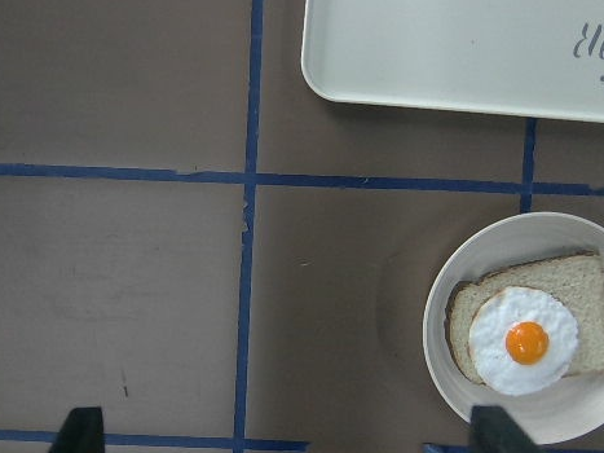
the plate at pixel (555, 414) camera range:
20.5 inches.
estimated width of the fried egg at pixel (523, 341):
3.4 inches.
